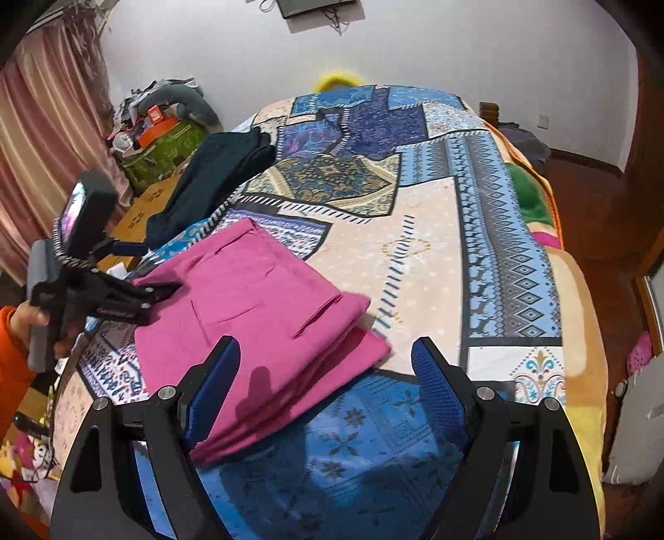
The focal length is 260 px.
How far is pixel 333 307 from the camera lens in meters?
0.174

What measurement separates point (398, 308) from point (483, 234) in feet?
0.457

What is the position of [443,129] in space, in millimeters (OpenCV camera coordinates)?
(231, -283, 403)

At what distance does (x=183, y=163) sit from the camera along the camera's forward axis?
1024mm

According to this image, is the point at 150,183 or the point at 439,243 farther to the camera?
the point at 150,183

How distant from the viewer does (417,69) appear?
3.245 ft

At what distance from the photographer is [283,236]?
33.7 cm

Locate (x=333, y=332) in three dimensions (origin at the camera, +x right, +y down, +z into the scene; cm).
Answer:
(0.5, 3.6, 16.1)

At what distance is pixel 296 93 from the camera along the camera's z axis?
1266mm

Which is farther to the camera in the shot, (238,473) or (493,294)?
(493,294)

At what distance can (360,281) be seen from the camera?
24.3cm

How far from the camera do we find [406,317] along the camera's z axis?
0.198m

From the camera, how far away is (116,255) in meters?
0.231

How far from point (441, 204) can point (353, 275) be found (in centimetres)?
16.4

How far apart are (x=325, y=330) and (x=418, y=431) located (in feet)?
0.290

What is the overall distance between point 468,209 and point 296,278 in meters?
0.235

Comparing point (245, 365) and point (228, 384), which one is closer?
point (228, 384)

